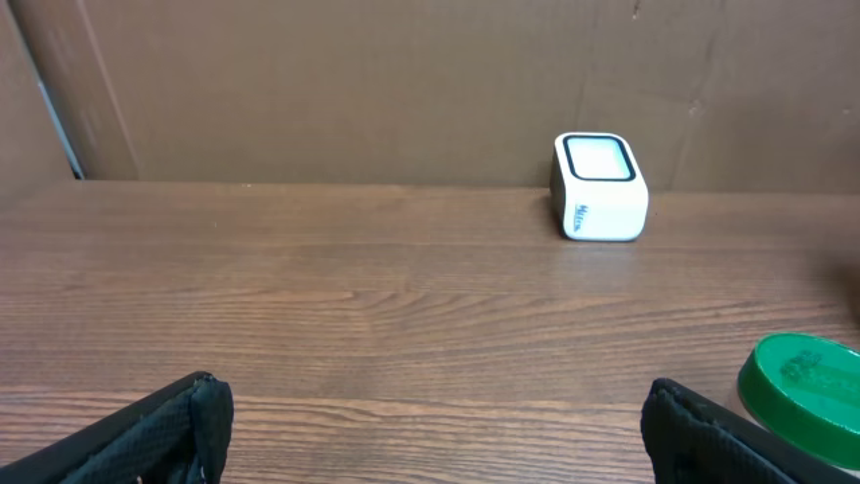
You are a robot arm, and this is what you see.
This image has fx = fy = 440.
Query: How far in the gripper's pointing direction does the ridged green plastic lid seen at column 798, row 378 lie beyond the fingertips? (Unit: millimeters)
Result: 91 mm
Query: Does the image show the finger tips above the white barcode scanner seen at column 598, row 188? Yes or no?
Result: no
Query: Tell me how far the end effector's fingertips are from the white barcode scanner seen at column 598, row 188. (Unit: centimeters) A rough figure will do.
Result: 43 cm
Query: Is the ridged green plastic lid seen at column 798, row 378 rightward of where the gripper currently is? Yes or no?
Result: yes
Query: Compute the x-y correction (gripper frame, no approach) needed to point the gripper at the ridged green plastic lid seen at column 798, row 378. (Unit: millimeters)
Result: right 182 mm; down 81 mm
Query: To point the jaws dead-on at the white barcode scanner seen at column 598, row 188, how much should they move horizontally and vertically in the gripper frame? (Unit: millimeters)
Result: right 181 mm; down 82 mm
